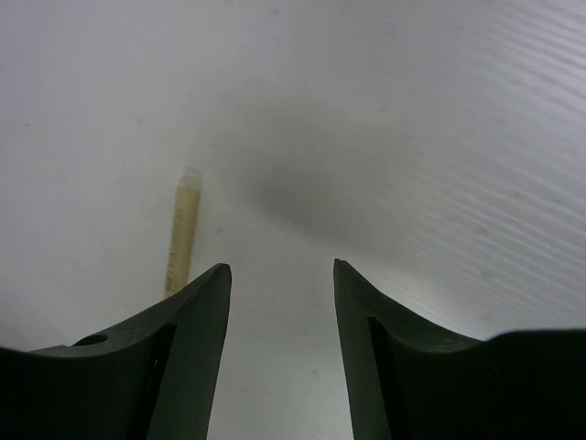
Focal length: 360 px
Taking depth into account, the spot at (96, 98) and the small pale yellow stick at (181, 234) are 9.1 centimeters apart.
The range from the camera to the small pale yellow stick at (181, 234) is 20.6 centimeters.
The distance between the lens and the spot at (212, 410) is 23.6 centimeters.
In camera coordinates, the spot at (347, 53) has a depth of 15.2 centimeters.
